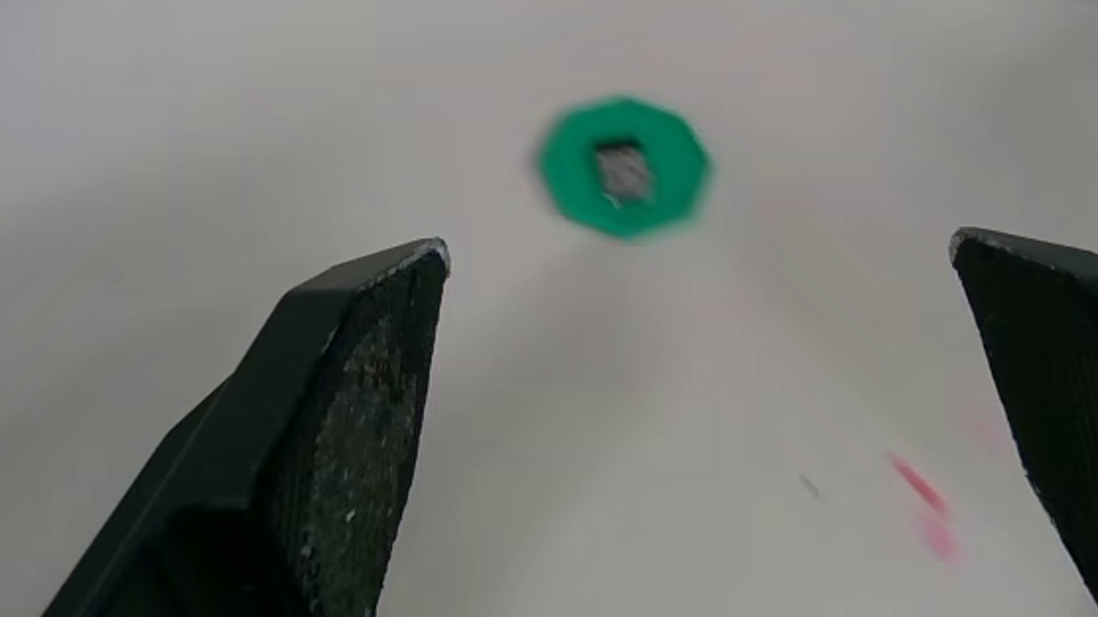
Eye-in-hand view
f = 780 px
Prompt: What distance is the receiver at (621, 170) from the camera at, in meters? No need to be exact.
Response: around 0.22 m

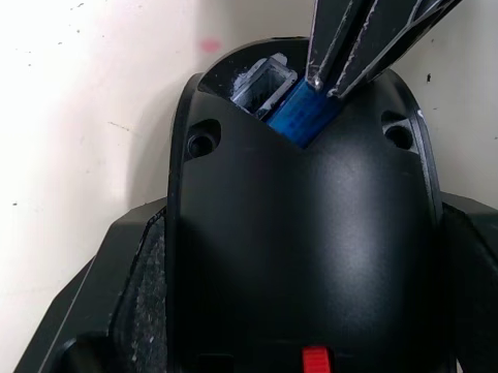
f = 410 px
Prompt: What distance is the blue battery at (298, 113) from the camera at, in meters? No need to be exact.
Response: around 0.08 m

